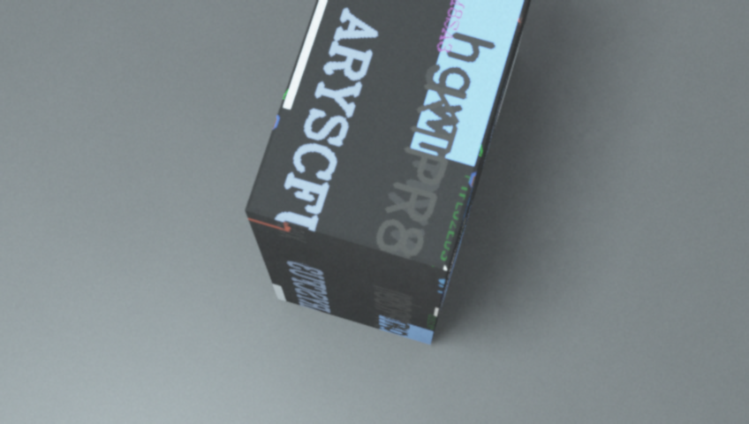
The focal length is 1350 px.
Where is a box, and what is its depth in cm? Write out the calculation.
Location: (382, 155)
Edge pixels: (278, 112), (480, 172)
Apparent size = √((480 - 278)² + (172 - 112)²) = 211 px
Actual size ≈ 4.4 cm
Depth = focal length × actual size / apparent size = 1350 × 4.4 / 211 = 28.2 cm
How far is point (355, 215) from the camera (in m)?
0.277
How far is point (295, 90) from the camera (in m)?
0.284
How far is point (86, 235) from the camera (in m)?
0.375
